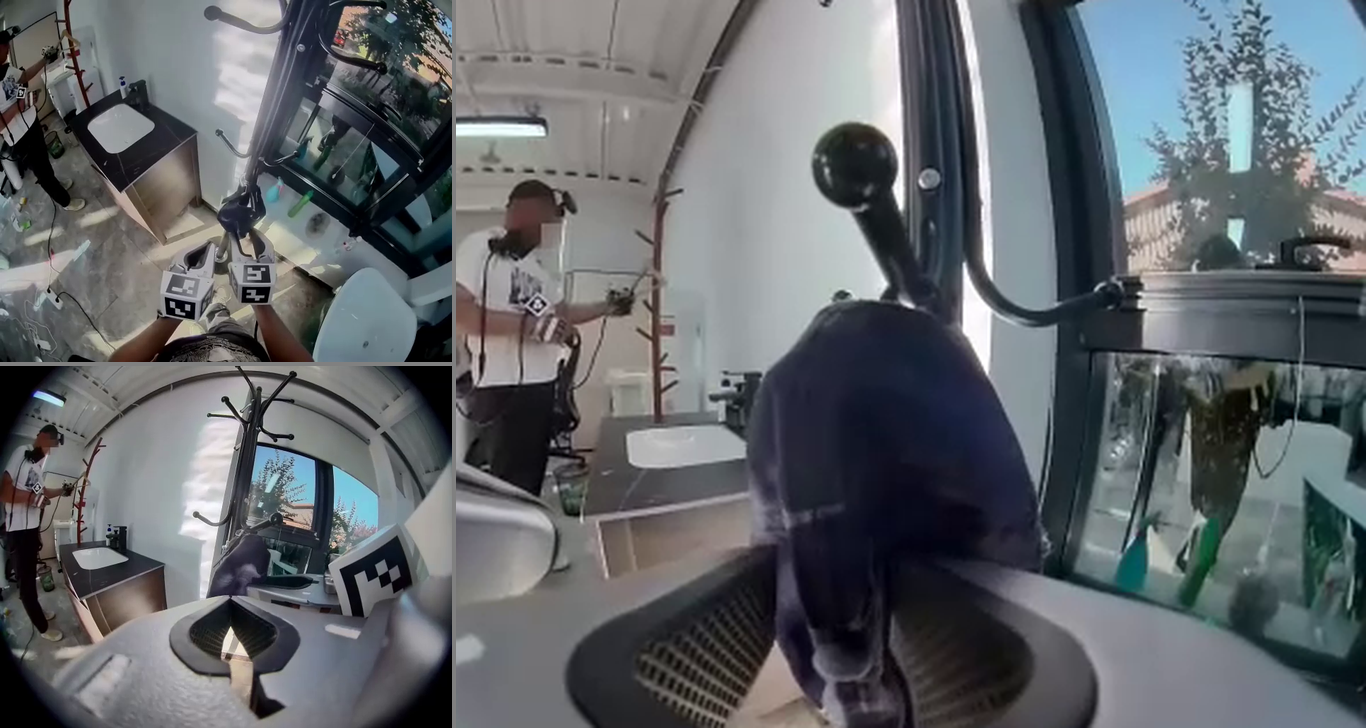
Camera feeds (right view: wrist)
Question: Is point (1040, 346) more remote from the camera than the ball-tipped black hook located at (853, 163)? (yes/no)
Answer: Yes.

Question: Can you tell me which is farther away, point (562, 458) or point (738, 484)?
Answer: point (562, 458)

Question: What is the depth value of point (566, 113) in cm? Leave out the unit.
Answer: 156.3

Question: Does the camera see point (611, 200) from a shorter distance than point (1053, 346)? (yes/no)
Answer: No.

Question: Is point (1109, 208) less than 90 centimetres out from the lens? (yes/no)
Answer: Yes.

